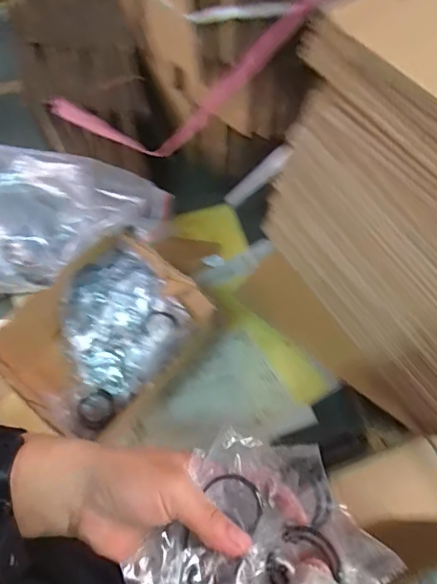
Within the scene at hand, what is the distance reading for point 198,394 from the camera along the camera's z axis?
0.544m

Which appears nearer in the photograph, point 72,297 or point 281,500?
point 281,500

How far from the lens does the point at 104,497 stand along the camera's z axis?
27.6cm

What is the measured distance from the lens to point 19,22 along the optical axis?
664 mm

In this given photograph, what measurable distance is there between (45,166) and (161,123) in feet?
0.504

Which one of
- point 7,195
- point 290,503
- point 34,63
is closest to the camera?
point 290,503

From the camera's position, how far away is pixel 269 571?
0.901ft

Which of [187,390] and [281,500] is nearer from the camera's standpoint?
[281,500]

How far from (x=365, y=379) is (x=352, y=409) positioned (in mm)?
38

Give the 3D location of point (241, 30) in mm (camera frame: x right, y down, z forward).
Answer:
(20, -222, 410)

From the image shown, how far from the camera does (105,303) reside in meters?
0.546

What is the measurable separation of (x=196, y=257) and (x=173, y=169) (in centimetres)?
17.2

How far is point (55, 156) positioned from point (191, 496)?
393 millimetres

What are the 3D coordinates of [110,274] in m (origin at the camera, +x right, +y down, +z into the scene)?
(-0.127, -0.020, 0.545)

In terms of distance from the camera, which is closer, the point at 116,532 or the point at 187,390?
the point at 116,532

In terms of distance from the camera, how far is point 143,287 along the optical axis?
0.544 m

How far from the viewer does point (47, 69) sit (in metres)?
0.638

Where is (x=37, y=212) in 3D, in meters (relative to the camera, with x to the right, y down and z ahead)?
(-0.212, -0.093, 0.547)

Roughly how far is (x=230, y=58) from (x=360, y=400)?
0.391m

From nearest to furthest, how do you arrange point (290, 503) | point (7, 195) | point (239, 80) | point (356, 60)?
point (290, 503)
point (356, 60)
point (239, 80)
point (7, 195)

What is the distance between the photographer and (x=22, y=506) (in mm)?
284

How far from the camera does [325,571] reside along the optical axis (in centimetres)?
25.7

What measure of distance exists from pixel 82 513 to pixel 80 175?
359 millimetres
